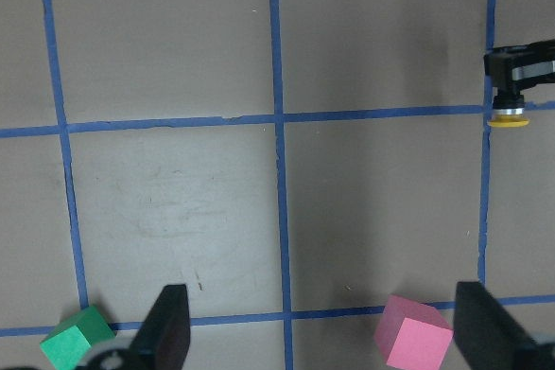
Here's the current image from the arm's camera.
Input: If I put my fingers on the right side of the green cube located at <83, 329>, from the camera's view, are they between the green cube located at <83, 329> and the pink cube located at <412, 337>?
Output: yes
Input: If the gripper must move toward the pink cube located at <412, 337>, should it shift right or left in this view?
Output: right
Input: To slip past the green cube located at <83, 329> without contact, should the gripper travel along the left or right part of the frame?
Output: right
